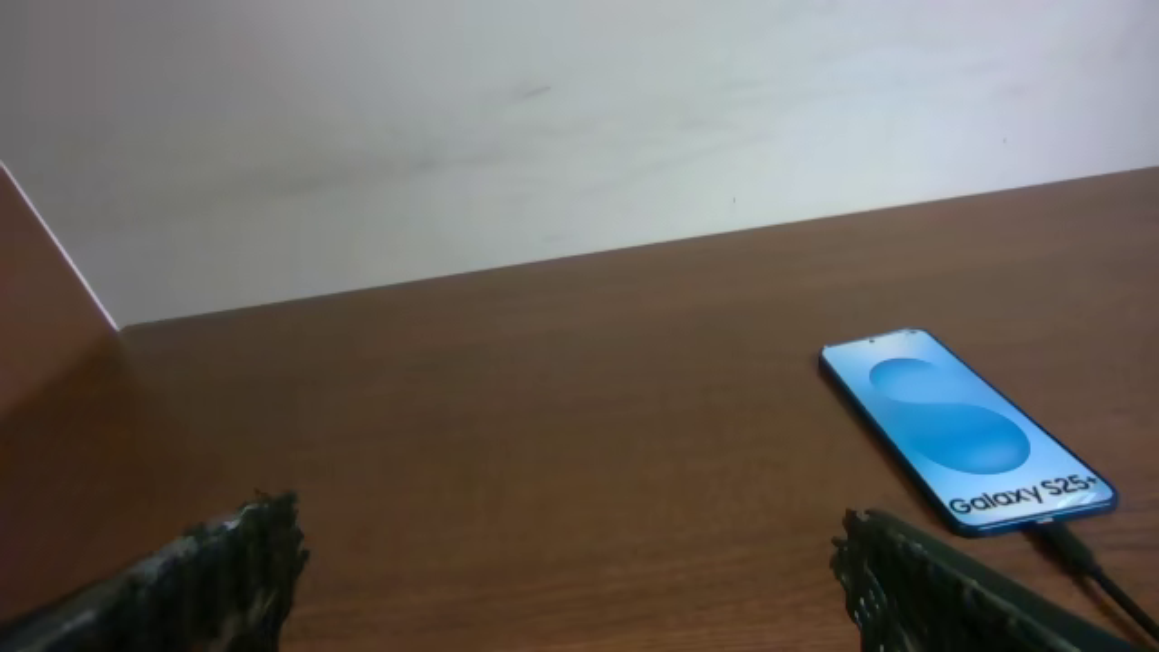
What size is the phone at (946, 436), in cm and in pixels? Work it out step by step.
Actual span ≈ 15.6 cm
Edges: (837, 345), (1046, 519)
Apparent span = √((1046 − 837)² + (519 − 345)²) = 272 px
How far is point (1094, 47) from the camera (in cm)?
53.0
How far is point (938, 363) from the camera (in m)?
0.366
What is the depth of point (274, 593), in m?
0.088
